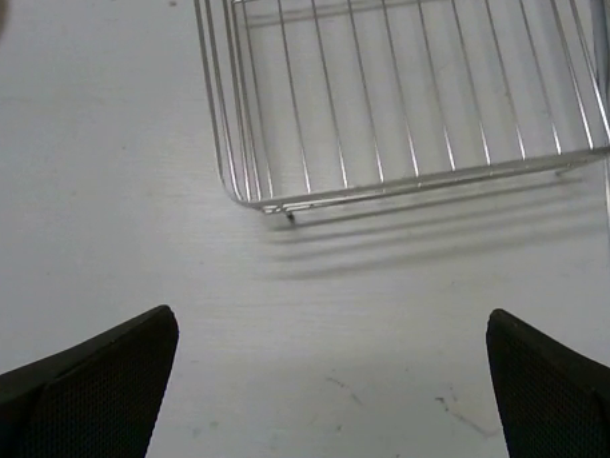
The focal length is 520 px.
Between the surface at (299, 106) and the surface at (453, 378), the object deeper in the scene is the surface at (299, 106).
The surface at (367, 224) has a depth from the camera of 44.1 centimeters.
Measured in 3D, the distance from the surface at (226, 68) to the surface at (299, 106) is 7.7 centimeters.
